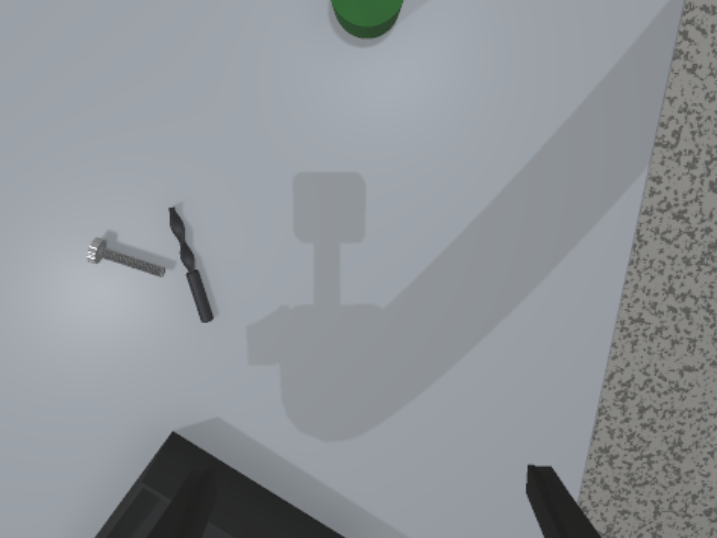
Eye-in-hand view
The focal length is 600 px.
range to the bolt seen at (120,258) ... 44 centimeters
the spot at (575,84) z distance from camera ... 42 centimeters
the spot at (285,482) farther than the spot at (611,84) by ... 9 centimeters
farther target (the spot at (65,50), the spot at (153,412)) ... the spot at (153,412)
